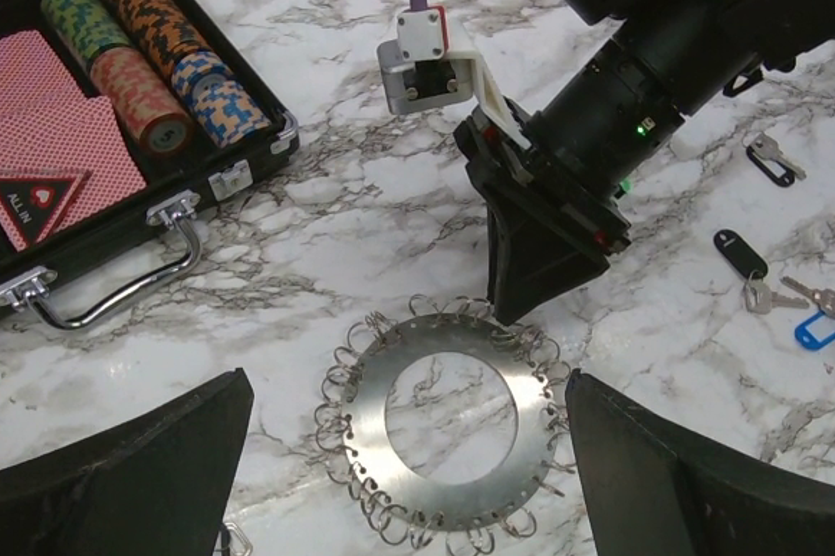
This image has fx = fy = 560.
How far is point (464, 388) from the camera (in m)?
0.371
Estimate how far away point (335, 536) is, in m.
0.328
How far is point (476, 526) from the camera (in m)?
0.339
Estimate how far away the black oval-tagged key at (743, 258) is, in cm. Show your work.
Actual span ≈ 4.8 cm
Edges: (718, 231), (761, 277)
Span in the image = √((761 - 718)² + (277 - 231)²) = 63 px
Depth = focal length · actual span / span in the image = 560 · 4.8 / 63 = 42.7 cm
